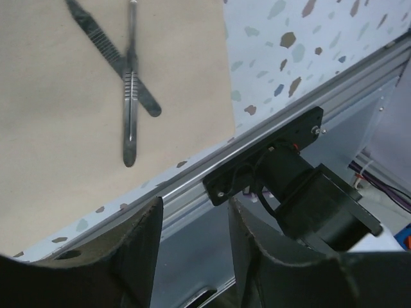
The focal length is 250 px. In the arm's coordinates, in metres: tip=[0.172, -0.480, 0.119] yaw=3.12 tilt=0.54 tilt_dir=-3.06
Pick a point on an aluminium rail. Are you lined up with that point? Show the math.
Aluminium rail: at (193, 173)
Where the gripper would land: (137, 112)
Error right in the picture ≈ 0.051 m
Error up in the picture ≈ -0.114 m
Picture right, in the arm's axes = (cos(yaw), sin(yaw)) = (cos(3.12), sin(3.12)) = (-1.000, 0.022)
Picture up, in the arm's axes = (-sin(yaw), cos(yaw)) = (-0.022, -1.000)
Move = error right × picture right + error up × picture up = 0.051 × (-1.000, 0.022) + (-0.114) × (-0.022, -1.000) = (-0.048, 0.115) m
Target = tip + move = (0.172, -0.480) + (-0.048, 0.115) = (0.124, -0.365) m
Distance to move = √((-0.048)² + 0.115²) = 0.125 m
Lined up (within 0.02 m)? 0.125 ≥ 0.02, so no
